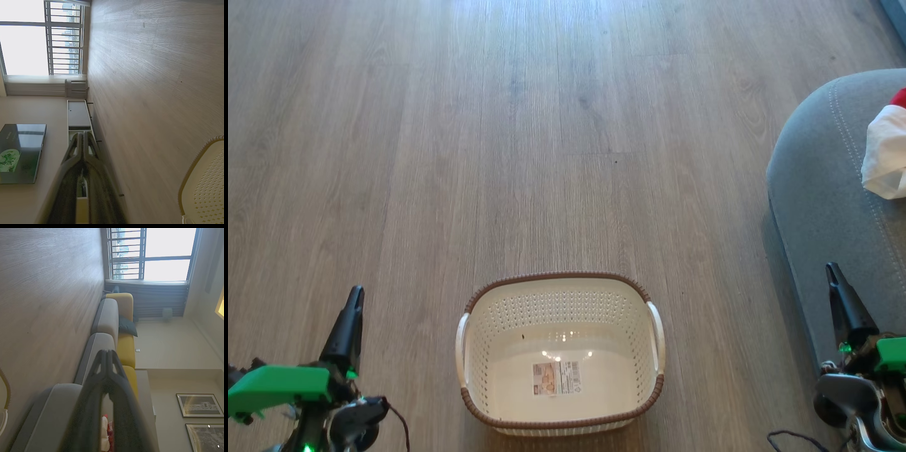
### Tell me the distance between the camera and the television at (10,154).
6.1 ft

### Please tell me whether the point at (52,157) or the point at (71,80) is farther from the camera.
The point at (71,80)

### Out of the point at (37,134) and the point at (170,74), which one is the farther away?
The point at (37,134)

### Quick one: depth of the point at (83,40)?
11.4 ft

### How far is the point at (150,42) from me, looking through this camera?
3.1 ft

